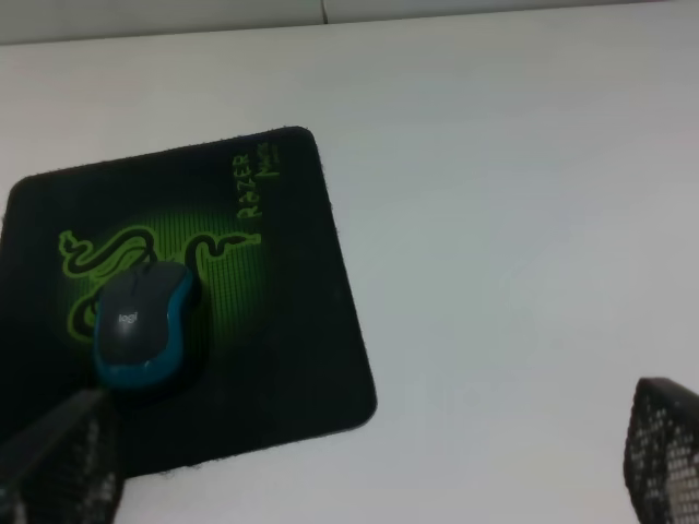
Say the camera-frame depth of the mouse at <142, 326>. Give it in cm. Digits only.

39.3

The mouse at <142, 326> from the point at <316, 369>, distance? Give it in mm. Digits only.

107

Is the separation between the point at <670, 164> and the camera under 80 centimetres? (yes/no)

yes

